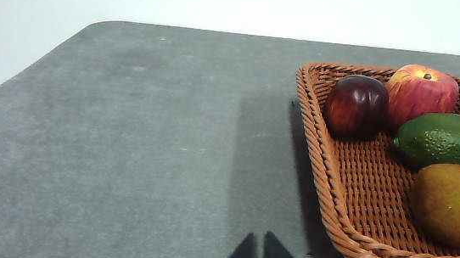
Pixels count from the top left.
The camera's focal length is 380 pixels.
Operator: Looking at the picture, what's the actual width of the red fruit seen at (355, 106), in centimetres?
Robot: 6.0cm
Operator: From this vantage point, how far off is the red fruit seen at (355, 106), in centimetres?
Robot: 36.6cm
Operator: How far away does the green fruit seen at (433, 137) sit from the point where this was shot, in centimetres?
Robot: 32.9cm
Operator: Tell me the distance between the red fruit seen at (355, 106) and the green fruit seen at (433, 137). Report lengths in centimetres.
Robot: 7.5cm
